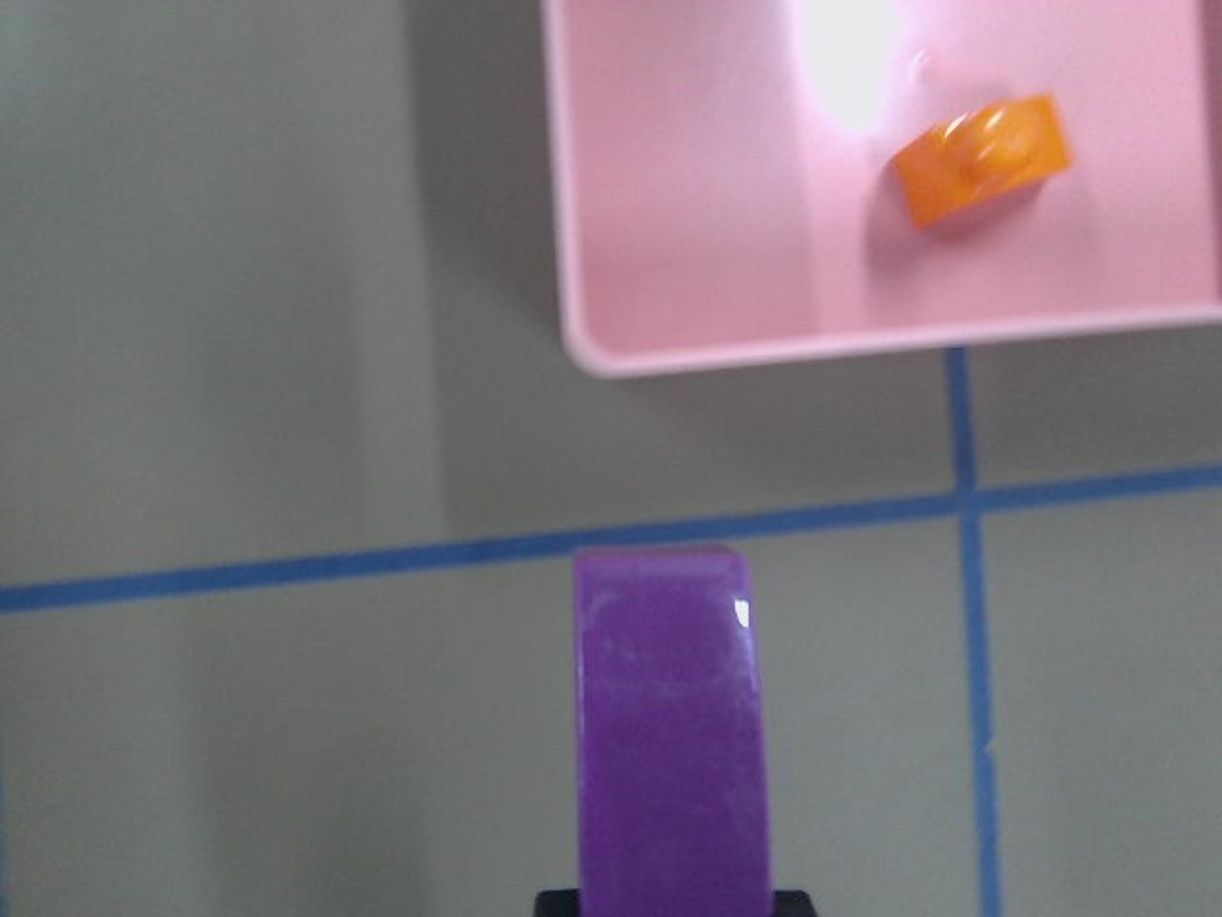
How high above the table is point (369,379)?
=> 0.0 cm
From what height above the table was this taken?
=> 36.8 cm
